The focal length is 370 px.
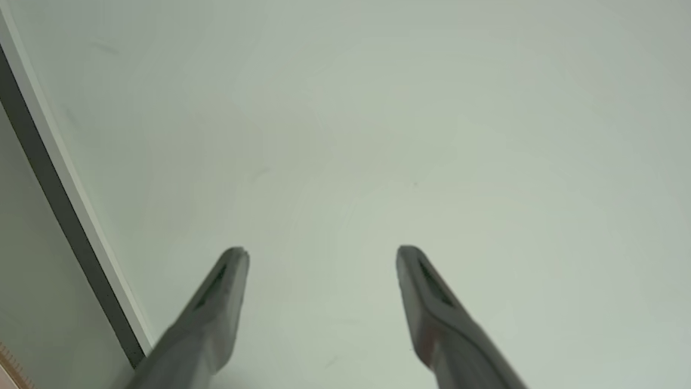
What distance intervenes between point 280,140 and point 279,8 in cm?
17.6

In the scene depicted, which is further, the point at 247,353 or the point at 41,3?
the point at 247,353

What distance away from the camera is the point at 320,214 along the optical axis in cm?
61.7

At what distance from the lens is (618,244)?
0.653 metres

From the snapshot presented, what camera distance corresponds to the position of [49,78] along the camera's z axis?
0.517 m

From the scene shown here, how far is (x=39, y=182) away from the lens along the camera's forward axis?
0.574 m

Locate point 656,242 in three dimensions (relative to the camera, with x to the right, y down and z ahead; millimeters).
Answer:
(533, 82, 651)

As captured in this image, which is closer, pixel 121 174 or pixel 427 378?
pixel 121 174

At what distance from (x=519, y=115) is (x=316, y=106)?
0.980ft

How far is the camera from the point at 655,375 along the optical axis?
767mm

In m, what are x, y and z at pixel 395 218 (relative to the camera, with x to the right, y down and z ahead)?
(0.083, 0.042, 0.626)

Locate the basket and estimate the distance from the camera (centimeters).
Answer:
(4, 387), 33.9 centimeters

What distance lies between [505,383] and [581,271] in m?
0.736

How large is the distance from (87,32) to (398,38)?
0.433 m

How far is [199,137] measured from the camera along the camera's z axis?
1.839 ft

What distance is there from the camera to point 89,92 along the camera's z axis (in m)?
0.527

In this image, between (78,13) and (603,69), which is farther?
(603,69)

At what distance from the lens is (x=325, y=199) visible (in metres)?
0.608
